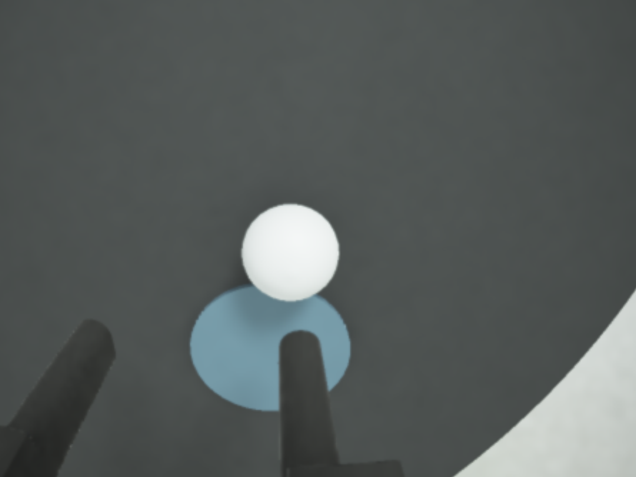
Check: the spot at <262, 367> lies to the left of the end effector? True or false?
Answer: false
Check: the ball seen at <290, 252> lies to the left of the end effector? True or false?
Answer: false
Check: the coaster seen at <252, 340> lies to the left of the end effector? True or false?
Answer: false
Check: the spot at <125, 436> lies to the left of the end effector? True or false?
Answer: true
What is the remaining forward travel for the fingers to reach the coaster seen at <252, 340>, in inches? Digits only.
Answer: 2.9
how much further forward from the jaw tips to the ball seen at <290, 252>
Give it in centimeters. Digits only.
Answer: 3.6
